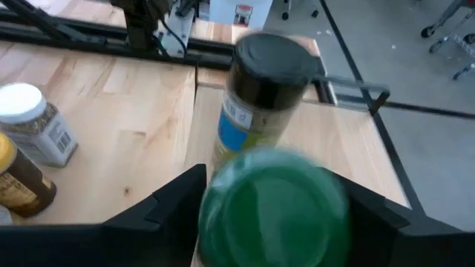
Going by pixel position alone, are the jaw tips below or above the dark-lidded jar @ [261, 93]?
In the picture, the jaw tips are below the dark-lidded jar @ [261, 93].
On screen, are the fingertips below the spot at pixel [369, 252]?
No.
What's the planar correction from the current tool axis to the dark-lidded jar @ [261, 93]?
Go 1 millimetre to the right and 33 millimetres up.
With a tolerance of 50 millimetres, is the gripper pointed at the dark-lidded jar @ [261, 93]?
Yes
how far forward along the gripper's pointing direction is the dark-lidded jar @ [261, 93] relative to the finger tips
I'd say 24 millimetres.
